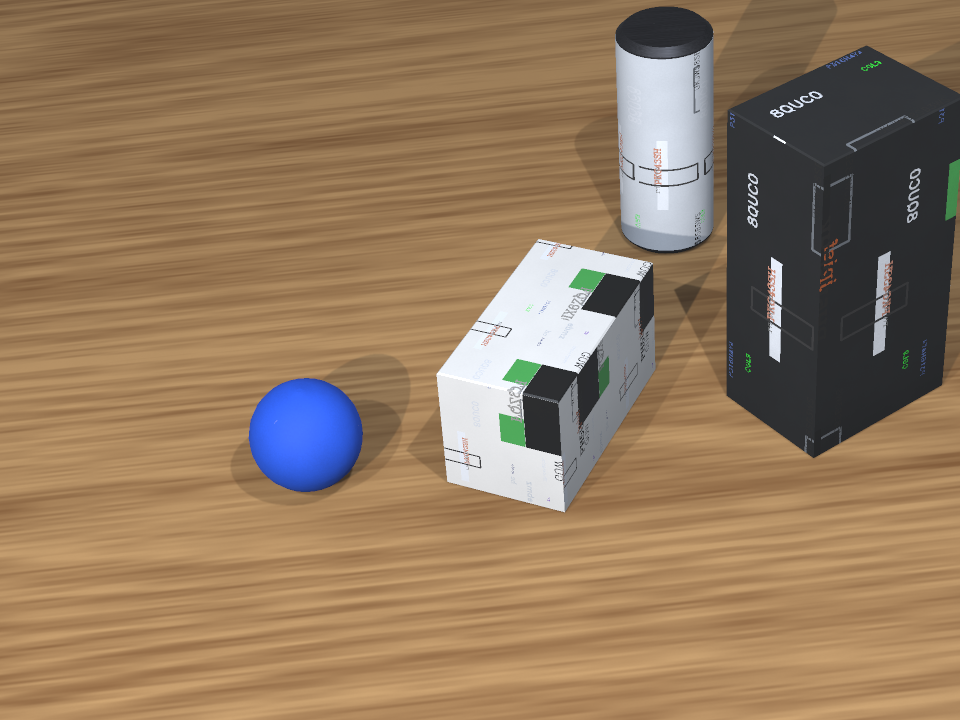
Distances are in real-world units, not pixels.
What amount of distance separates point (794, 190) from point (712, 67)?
0.626ft

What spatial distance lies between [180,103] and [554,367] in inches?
18.14

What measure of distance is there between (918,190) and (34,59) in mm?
681

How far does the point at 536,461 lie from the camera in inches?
41.02

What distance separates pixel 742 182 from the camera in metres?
1.026

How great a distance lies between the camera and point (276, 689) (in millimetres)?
974

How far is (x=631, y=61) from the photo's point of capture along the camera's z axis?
1.151 meters

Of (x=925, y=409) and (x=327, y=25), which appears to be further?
(x=327, y=25)

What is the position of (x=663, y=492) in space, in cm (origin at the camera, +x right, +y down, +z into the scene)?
(9.1, 6.6, 106.2)

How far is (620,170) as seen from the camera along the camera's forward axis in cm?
121.0

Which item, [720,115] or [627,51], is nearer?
[627,51]

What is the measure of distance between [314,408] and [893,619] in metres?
0.294

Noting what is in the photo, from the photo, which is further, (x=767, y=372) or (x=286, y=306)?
(x=286, y=306)

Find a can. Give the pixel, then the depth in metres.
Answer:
[666,128], 1.168 metres

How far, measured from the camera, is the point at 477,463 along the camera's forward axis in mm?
1061

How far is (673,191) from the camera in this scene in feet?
3.913

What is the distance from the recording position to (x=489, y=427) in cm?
104.2

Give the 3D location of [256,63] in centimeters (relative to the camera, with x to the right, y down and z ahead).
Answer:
(-14.9, -19.7, 142.8)
